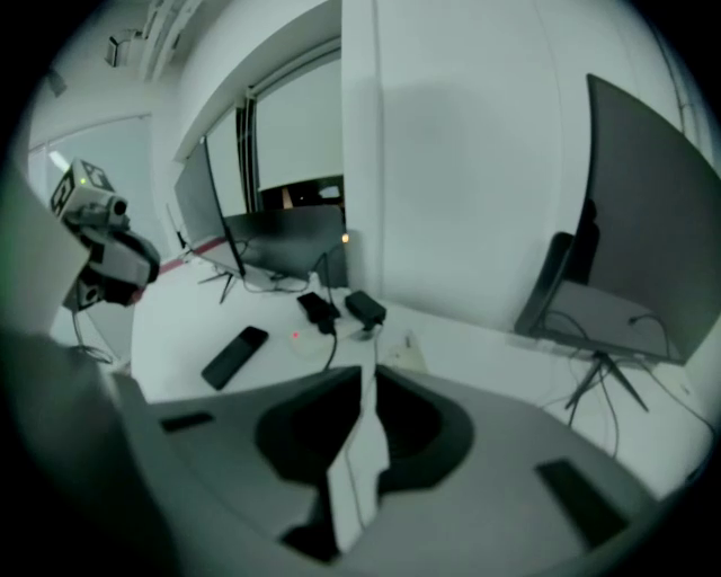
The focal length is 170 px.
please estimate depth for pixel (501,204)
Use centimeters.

Roughly 29.8 cm.

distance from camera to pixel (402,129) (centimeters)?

About 31.0 cm from the camera.

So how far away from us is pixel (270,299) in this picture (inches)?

Its depth is about 19.3 in.

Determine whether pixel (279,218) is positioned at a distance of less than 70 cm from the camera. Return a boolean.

True

